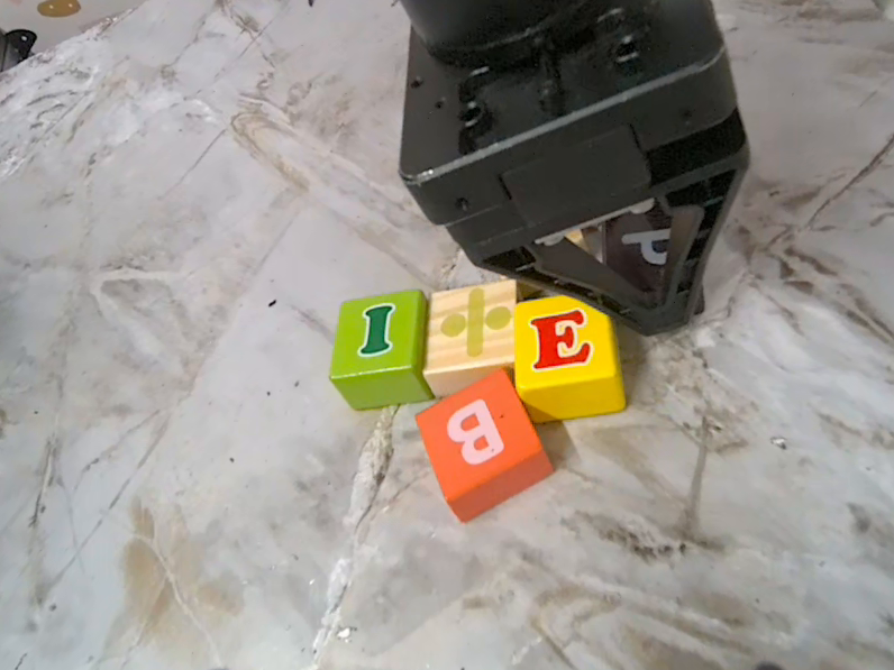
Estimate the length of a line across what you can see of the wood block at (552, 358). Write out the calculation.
True size ≈ 2.9 cm
Edges: (515, 364), (617, 350)
Size in pixels = sqrt((617 - 515)^2 + (364 - 350)^2) = 103 px
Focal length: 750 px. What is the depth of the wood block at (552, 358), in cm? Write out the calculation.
Distance = focal length * true size / size in pixels = 750 * 2.9 / 103 = 21.1 cm
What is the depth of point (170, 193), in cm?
34.3
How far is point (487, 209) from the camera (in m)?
0.150
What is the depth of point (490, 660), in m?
0.189
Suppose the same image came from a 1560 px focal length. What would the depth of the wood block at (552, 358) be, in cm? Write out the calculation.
Distance = focal length * true size / size in pixels = 1560 * 2.9 / 103 = 43.9 cm
